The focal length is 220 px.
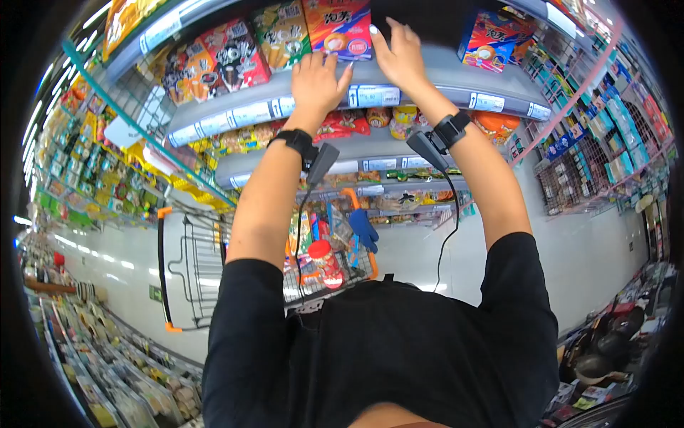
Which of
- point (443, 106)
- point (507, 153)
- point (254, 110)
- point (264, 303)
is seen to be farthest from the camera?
point (507, 153)

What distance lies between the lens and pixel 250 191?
9.72 inches

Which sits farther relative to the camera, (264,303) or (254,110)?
(254,110)

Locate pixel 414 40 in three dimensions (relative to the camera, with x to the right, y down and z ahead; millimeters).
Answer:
(101, -272, 255)

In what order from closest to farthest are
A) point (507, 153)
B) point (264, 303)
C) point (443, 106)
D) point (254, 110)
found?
point (264, 303), point (443, 106), point (254, 110), point (507, 153)

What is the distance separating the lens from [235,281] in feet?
0.665

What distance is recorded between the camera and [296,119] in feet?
1.015

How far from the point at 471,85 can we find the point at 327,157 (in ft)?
1.126

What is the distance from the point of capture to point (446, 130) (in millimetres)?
260

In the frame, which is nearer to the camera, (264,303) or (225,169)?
(264,303)

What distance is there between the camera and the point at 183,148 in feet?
1.483

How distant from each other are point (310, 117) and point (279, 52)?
7.35 inches

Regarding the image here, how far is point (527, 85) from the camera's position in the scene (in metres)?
0.360

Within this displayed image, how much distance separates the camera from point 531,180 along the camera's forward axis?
1474 millimetres

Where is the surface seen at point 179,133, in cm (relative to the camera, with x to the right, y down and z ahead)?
(-39.4, -18.4, 36.8)

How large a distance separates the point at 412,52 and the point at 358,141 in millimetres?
375

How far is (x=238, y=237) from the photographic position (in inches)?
8.89

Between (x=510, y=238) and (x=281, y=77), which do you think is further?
(x=281, y=77)

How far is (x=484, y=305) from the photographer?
218mm

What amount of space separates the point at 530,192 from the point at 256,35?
2178 mm

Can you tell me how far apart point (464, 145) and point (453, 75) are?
0.782ft

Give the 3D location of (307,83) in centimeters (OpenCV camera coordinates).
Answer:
(-6.9, -21.1, 30.8)

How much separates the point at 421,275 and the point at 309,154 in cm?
155.3
